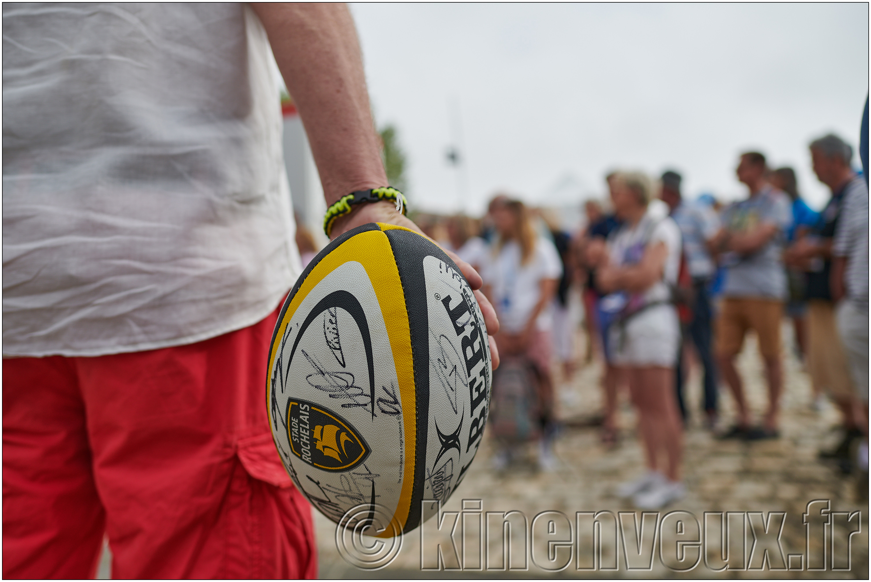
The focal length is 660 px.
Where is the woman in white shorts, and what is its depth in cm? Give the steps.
Location: (643, 331)
Opposite edges: (630, 172), (661, 506)
Span in the image = √((661 − 630)² + (506 − 172)²) = 335 px
Real span ≈ 163.0 cm
Depth = focal length × real span ÷ span in the image = 660 × 163.0 ÷ 335 = 321.1 cm
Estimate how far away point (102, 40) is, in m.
1.262
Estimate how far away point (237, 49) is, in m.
1.342
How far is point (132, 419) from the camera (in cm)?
128.0
